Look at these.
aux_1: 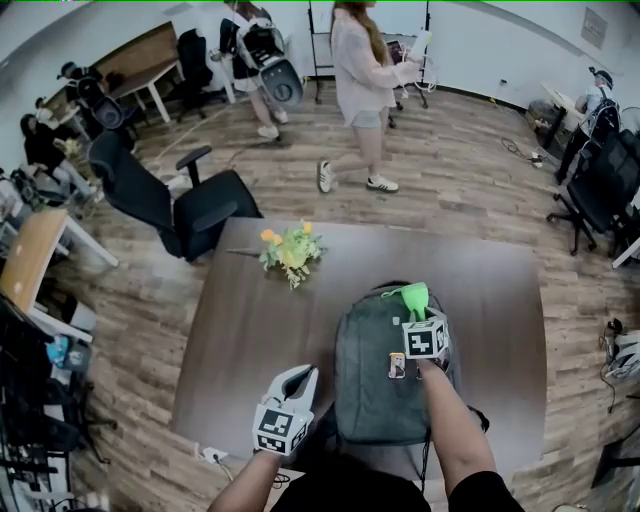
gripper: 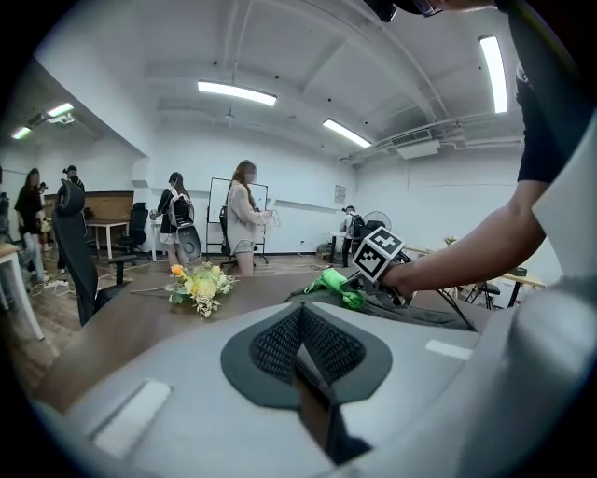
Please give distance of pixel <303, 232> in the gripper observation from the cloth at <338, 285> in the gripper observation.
approximately 3.46 m
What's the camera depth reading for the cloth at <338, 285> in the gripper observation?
approximately 0.38 m
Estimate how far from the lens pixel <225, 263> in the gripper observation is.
approximately 2.44 m
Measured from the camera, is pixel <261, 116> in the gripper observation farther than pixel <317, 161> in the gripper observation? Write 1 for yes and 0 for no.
0
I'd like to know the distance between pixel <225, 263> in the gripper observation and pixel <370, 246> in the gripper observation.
approximately 2.74 m
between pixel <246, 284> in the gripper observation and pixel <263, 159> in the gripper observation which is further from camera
pixel <263, 159> in the gripper observation
